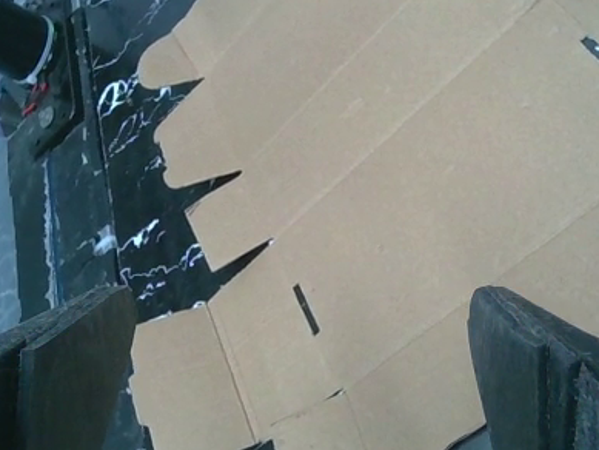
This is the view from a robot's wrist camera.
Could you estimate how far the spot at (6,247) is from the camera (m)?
0.531
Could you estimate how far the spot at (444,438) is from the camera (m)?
0.244
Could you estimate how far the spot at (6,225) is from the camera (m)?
0.541
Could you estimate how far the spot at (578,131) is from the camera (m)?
0.238
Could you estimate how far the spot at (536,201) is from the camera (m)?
0.243
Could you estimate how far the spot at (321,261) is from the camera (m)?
0.307
